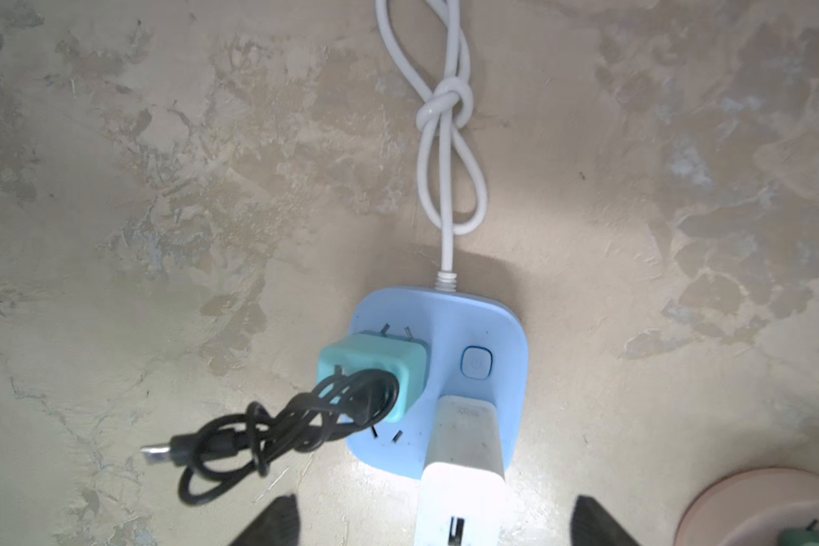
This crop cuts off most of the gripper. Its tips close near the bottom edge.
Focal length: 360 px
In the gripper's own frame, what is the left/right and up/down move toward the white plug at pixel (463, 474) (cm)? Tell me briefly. Move the gripper 1.0cm right and 2.0cm down.
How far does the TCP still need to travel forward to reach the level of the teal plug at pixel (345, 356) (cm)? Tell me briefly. Close to 6.6cm.
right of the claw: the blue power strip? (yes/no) yes
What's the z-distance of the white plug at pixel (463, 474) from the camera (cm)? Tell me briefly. I'd estimate 13.4cm.
